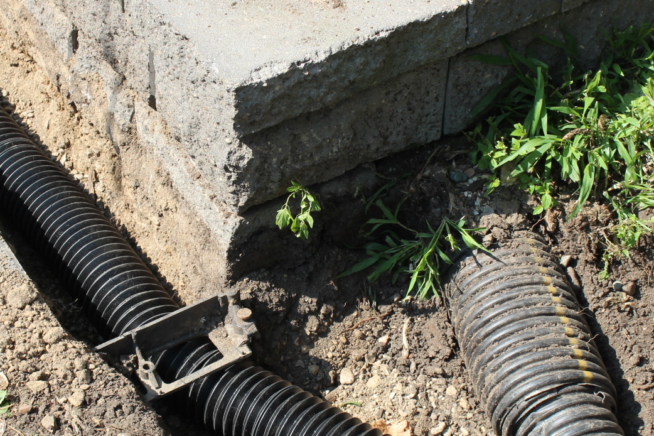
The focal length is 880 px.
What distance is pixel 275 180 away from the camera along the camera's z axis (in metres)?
3.21

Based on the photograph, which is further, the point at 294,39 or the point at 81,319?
the point at 81,319

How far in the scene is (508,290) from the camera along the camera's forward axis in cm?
333

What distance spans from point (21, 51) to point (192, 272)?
1746 mm

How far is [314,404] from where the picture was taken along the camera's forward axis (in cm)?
323

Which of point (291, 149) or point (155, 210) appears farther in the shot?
point (155, 210)

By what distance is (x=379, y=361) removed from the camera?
353 cm

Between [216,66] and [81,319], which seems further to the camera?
[81,319]

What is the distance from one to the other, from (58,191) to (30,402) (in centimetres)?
123

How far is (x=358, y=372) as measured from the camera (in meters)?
3.52

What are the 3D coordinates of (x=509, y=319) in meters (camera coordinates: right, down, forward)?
(0.67, 0.37, 3.26)

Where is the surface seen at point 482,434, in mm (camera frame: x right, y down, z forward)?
(595, 831, 3388)

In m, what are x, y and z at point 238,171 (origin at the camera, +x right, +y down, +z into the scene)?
(-0.31, -0.16, 3.08)

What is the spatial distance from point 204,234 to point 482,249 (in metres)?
1.09

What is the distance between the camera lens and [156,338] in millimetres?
3279

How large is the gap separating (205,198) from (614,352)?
1.66 metres

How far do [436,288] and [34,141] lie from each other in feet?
6.61

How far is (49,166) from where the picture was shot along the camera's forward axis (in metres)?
3.91

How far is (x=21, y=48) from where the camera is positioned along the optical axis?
455cm

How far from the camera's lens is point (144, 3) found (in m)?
3.21

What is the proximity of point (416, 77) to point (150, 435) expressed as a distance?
161cm
